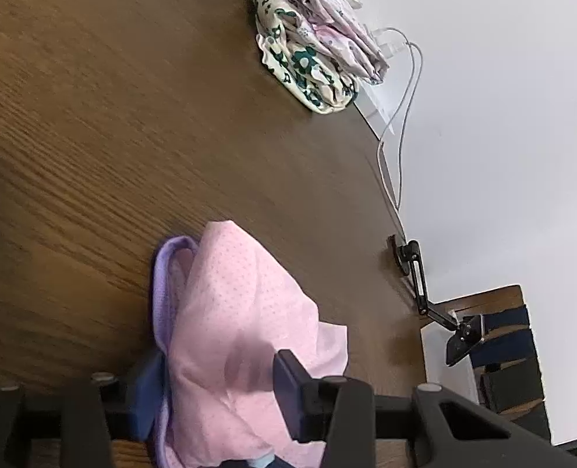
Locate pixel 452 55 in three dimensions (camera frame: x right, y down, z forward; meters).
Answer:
(0.304, -0.318, 0.692)

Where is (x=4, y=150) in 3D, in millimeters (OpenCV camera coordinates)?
(-102, -33, 132)

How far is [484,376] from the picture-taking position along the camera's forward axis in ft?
2.971

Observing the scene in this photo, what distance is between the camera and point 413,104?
0.784 metres

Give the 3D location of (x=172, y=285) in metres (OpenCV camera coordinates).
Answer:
(-0.050, 0.023, 0.183)

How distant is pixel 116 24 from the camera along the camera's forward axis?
0.716 feet

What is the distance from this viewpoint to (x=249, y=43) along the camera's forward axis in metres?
0.388

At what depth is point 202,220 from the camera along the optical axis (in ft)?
0.744

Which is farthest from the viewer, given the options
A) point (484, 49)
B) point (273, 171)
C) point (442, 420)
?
point (484, 49)

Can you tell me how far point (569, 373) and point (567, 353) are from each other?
0.198 feet

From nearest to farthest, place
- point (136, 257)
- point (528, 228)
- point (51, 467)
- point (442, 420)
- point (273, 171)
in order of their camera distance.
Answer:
point (442, 420)
point (51, 467)
point (136, 257)
point (273, 171)
point (528, 228)

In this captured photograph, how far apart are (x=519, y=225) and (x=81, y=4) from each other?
3.936 ft

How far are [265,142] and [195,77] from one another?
0.080 meters

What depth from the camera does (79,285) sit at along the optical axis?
14.5 cm

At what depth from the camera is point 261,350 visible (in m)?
0.156

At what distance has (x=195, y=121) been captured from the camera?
25.5 cm

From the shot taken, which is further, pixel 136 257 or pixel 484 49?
pixel 484 49

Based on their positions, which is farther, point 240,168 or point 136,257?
point 240,168

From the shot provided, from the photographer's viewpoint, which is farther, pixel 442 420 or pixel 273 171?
pixel 273 171

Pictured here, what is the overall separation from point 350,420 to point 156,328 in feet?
0.331

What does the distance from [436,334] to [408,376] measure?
22.0cm

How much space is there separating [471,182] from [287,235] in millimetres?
800

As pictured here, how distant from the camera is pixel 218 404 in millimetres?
136
